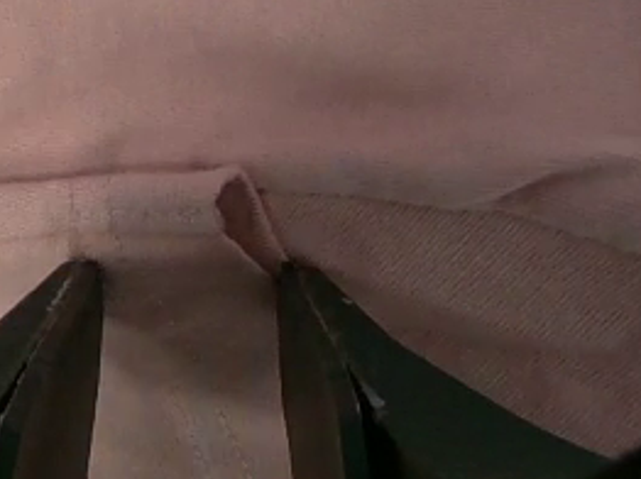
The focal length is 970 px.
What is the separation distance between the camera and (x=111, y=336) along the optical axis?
16.5 cm

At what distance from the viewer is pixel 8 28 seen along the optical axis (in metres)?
0.14

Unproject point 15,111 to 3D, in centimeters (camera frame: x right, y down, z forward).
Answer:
(-4.8, -2.0, 14.7)

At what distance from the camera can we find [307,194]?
0.15 m

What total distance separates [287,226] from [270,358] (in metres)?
0.03

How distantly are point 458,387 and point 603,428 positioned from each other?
7.6cm

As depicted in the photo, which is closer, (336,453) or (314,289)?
(336,453)

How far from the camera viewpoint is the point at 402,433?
0.08m

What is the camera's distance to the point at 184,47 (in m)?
0.14

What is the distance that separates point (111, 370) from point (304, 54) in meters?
0.07

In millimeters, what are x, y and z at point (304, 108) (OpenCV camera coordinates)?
(-3, -20, 147)

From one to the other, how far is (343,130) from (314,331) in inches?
1.74

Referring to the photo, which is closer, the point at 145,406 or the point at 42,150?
the point at 42,150

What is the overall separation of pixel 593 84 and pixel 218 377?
0.08 m

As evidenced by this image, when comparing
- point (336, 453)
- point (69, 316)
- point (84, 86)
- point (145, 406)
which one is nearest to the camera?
point (336, 453)

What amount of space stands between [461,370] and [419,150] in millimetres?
37

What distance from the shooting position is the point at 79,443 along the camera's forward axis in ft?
0.42

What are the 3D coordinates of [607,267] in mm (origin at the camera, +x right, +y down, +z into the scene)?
(43, 4, 155)

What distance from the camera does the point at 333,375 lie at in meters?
0.10

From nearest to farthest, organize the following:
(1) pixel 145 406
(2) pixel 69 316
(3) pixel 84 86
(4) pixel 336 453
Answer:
(4) pixel 336 453
(2) pixel 69 316
(3) pixel 84 86
(1) pixel 145 406

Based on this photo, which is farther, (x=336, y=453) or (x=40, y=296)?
(x=40, y=296)

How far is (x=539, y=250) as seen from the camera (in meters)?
0.15

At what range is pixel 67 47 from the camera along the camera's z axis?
0.14 m
